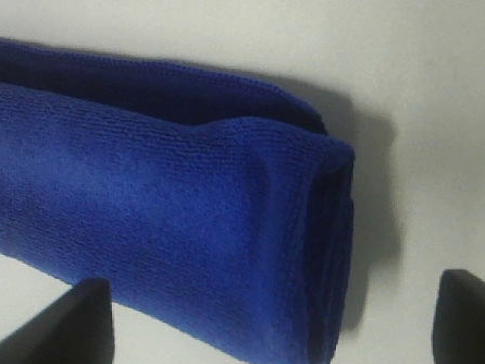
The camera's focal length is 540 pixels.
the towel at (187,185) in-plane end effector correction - 2.4 centimetres left, 1.0 centimetres up.
